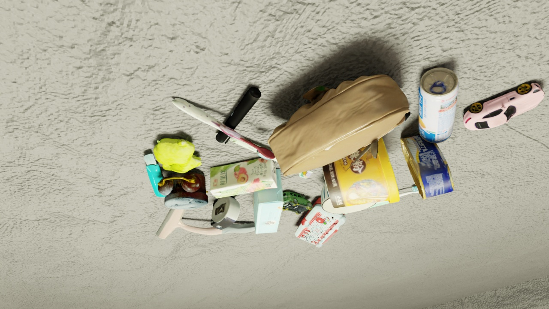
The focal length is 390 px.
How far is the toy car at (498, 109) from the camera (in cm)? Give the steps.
Edges: (464, 123), (544, 92)
True size ≈ 14.0 cm
Apparent size = √((544 − 464)² + (123 − 92)²) = 86 px
Distance from the camera = focal length × true size ÷ apparent size = 390 × 14.0 ÷ 86 = 63.5 cm
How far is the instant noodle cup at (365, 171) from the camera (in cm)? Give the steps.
Edges: (327, 189), (392, 169)
True size ≈ 12.2 cm
Apparent size = √((392 − 327)² + (189 − 169)²) = 68 px
Distance from the camera = focal length × true size ÷ apparent size = 390 × 12.2 ÷ 68 = 70.0 cm
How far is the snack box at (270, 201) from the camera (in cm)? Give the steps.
Edges: (276, 169), (278, 226)
True size ≈ 12.1 cm
Apparent size = √((278 − 276)² + (226 − 169)²) = 57 px
Distance from the camera = focal length × true size ÷ apparent size = 390 × 12.1 ÷ 57 = 82.8 cm
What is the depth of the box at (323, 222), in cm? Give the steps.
Edges: (320, 200), (294, 234)
True size ≈ 10.7 cm
Apparent size = √((320 − 294)² + (234 − 200)²) = 43 px
Distance from the camera = focal length × true size ÷ apparent size = 390 × 10.7 ÷ 43 = 97.0 cm
